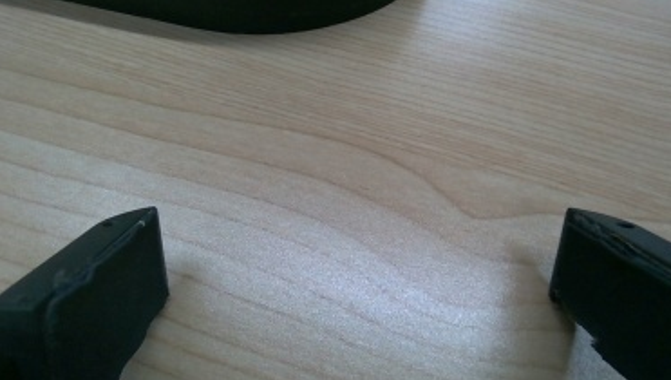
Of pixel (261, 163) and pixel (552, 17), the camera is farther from pixel (552, 17).
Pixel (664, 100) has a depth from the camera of 13 centimetres.
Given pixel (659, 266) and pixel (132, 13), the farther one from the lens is pixel (132, 13).
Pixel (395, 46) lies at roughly 14 centimetres from the camera.
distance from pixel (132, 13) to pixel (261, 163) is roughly 8 centimetres
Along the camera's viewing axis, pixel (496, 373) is 9 centimetres out.
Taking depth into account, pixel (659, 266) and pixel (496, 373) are 4 centimetres apart.
